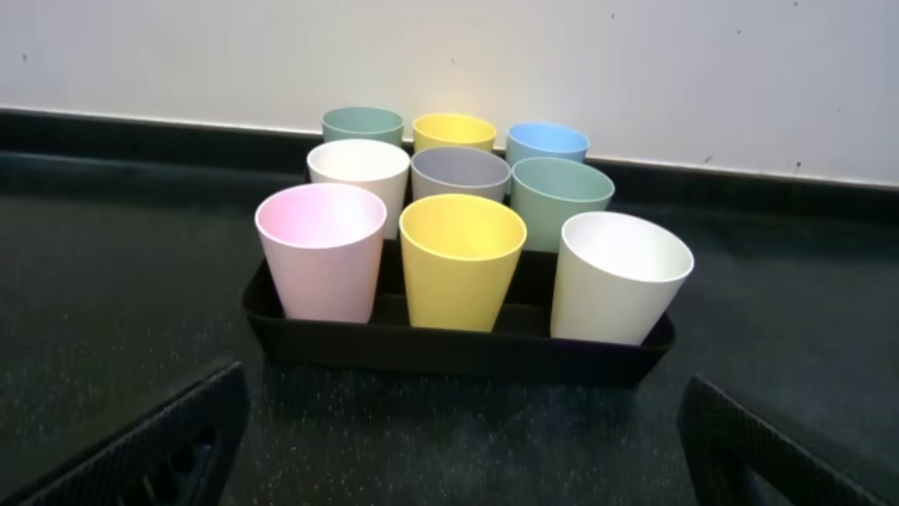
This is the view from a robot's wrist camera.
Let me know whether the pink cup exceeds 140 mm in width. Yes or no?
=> no
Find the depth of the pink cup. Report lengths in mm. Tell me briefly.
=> Roughly 240 mm from the viewpoint.
